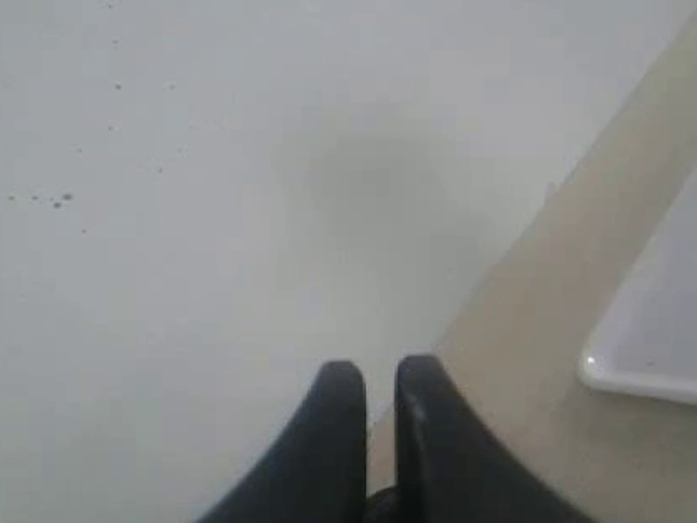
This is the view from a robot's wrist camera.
1. What's the z-distance of pixel 510,127 from the camera (millimeters)? Roughly is fine. Just the number.
688
2. What's the z-distance of pixel 610,335 from the camera (millimeters)? Roughly is fine. Just the number.
516
3. What's the z-distance of pixel 234,451 from the camera (millimeters)? Roughly is fine. Just the number.
679
4. What's the z-distance of pixel 380,383 from the camera (millimeters)? Roughly is fine. Just the number.
710
5. What's the z-distance of pixel 44,415 from the camera (millimeters)? Roughly is fine. Just the number.
630
6. What's the z-distance of pixel 669,82 from the camera (millimeters)? Roughly is fine. Just the number.
677
